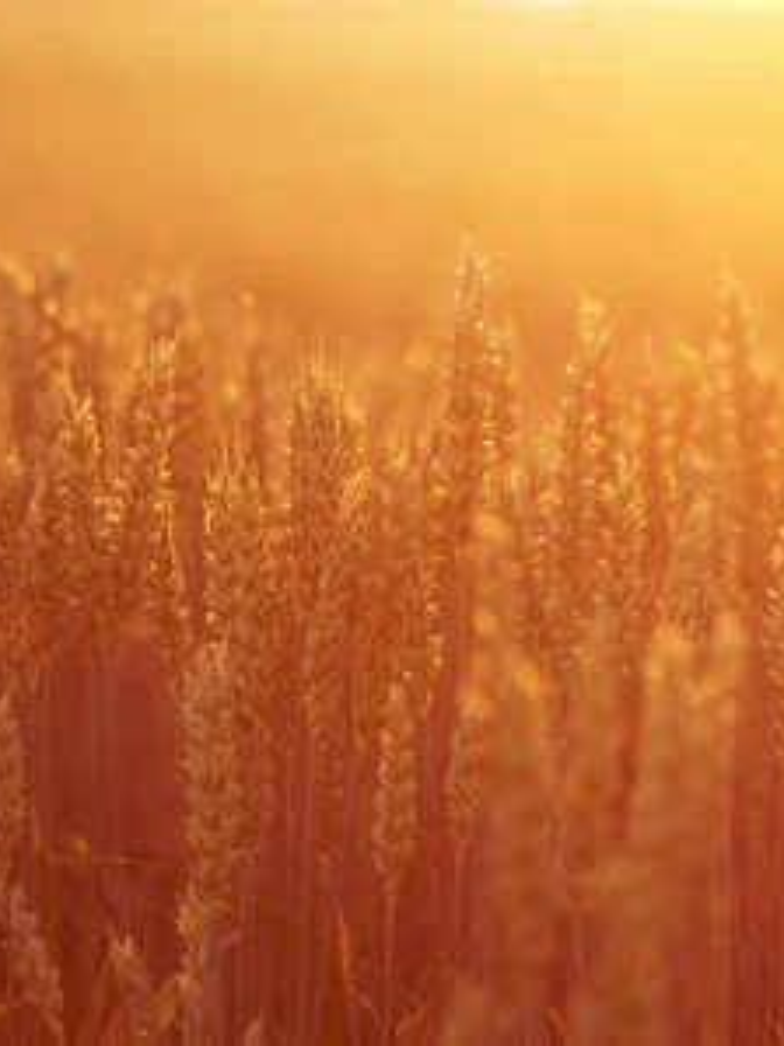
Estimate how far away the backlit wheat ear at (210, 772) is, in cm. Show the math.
Edges: (213, 641), (222, 900)
Physical size ~ 26.9 cm
Apparent size = sqrt((222 - 213)**2 + (900 - 641)**2) = 259 px
Focal length ~ 1860 px
Depth = focal length * physical size / apparent size = 1860 * 26.9 / 259 = 193.2 cm
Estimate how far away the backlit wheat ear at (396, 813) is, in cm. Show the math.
Edges: (393, 683), (393, 912)
Physical size ~ 26.3 cm
Apparent size = 912 - 683 = 229 px
Depth = focal length * physical size / apparent size = 1860 * 26.3 / 229 = 213.6 cm
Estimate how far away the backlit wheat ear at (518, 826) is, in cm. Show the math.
Edges: (522, 655), (522, 1002)
Physical size ~ 27.2 cm
Apparent size = 1002 - 655 = 347 px
Depth = focal length * physical size / apparent size = 1860 * 27.2 / 347 = 145.8 cm
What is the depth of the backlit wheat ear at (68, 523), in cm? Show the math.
Edges: (60, 379), (86, 637)
Physical size ~ 35.1 cm
Apparent size = sqrt((86 - 60)**2 + (637 - 379)**2) = 259 px
Depth = focal length * physical size / apparent size = 1860 * 35.1 / 259 = 252.1 cm
